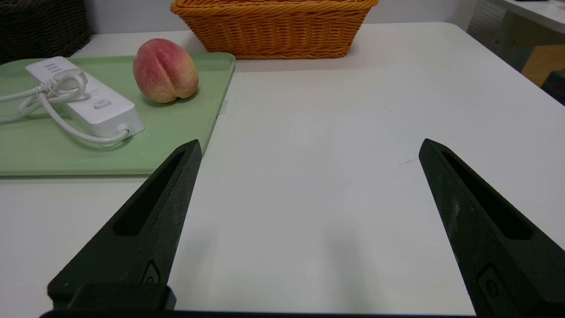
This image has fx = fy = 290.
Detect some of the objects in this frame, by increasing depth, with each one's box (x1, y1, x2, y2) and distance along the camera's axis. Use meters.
1. white power strip: [26, 57, 145, 137]; 0.294 m
2. green tray: [0, 53, 235, 176]; 0.307 m
3. peach: [133, 38, 199, 103]; 0.322 m
4. orange wicker basket: [171, 0, 379, 59]; 0.408 m
5. dark brown wicker basket: [0, 0, 92, 64]; 0.429 m

